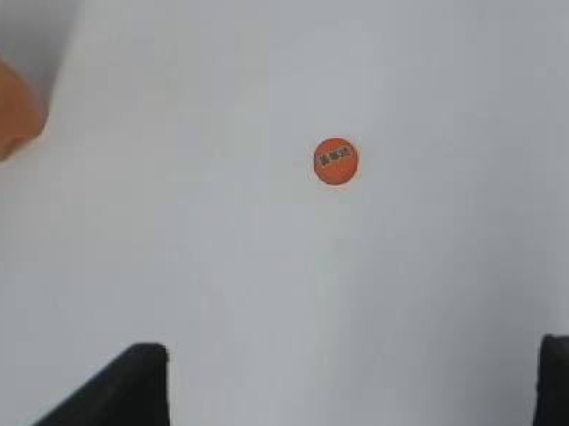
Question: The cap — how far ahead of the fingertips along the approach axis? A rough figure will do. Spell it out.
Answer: thirteen inches

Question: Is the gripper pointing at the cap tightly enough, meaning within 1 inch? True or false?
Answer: false

